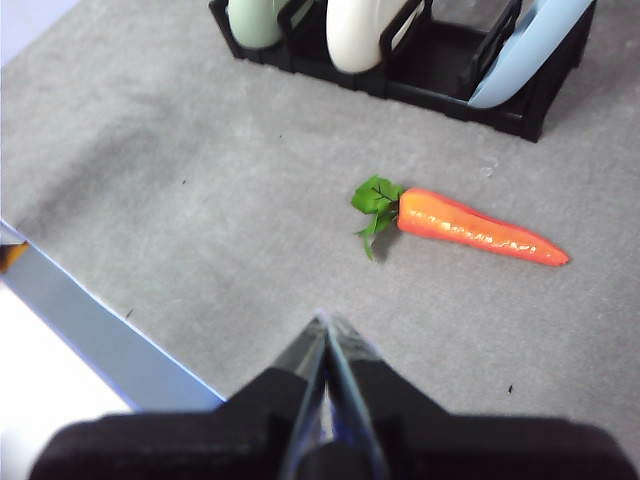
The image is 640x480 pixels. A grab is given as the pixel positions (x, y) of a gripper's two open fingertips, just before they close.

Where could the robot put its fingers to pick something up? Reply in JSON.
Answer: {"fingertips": [[471, 260], [486, 211]]}

